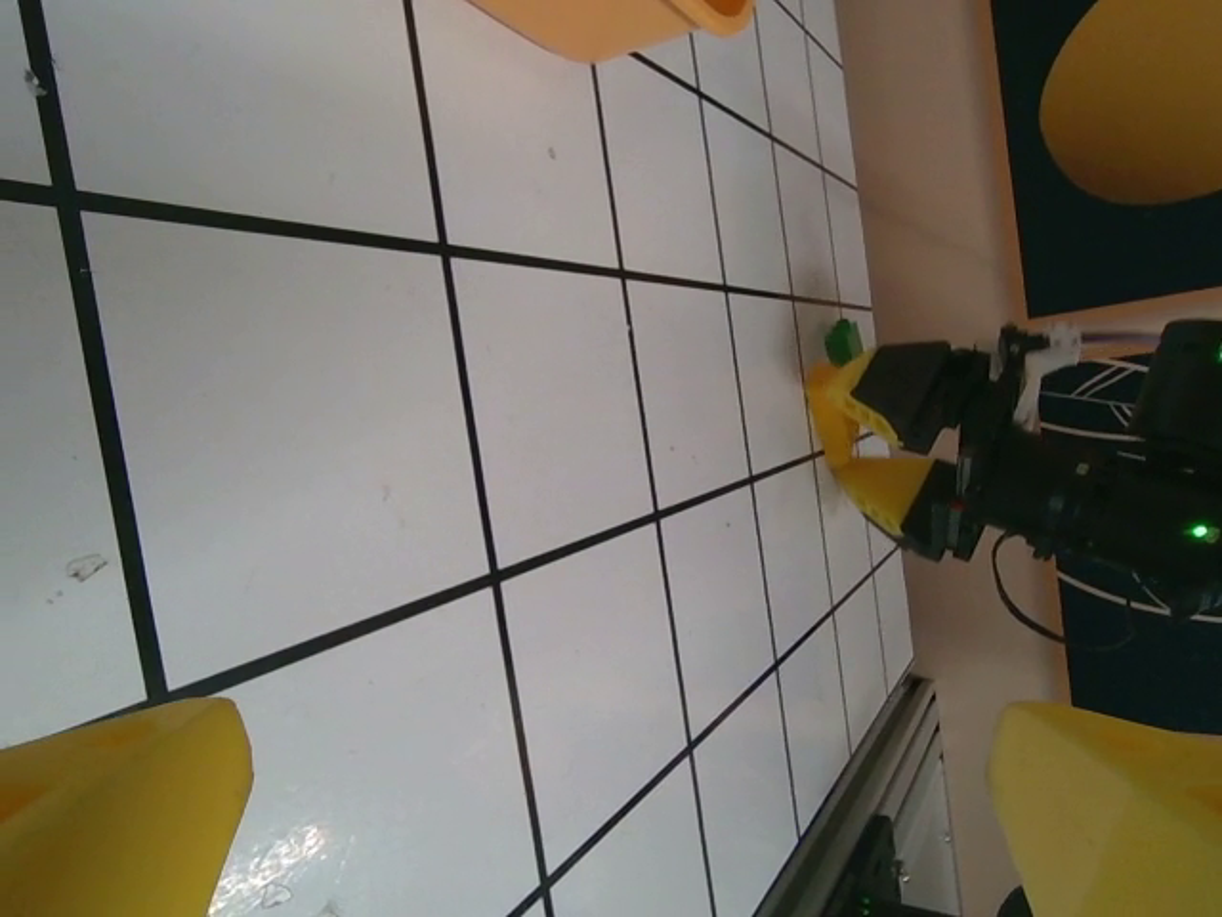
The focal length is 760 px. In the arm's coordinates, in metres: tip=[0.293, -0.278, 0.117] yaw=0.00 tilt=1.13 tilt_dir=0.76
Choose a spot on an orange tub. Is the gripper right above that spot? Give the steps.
Orange tub: pixel (583, 29)
Where the gripper would land: (173, 691)
Gap right in the image: about 0.092 m
Gap up in the image: about 0.210 m
Image right, in the arm's axes = (cos(yaw), sin(yaw)) = (cos(0.00), sin(0.00)) = (1.000, 0.000)
Image up, in the arm's axes = (-sin(yaw), cos(yaw)) = (0.000, 1.000)
Move = gap right * image right + gap up * image up = 0.092 * (1.000, 0.000) + 0.210 * (0.000, 1.000) = (0.092, 0.210) m
New position = tip + move = (0.293, -0.278) + (0.092, 0.210) = (0.385, -0.068) m
Length of the move = sqrt(0.092^2 + 0.210^2) = 0.229 m
Lined up (within 0.02 m)? 0.229 >= 0.02, so no
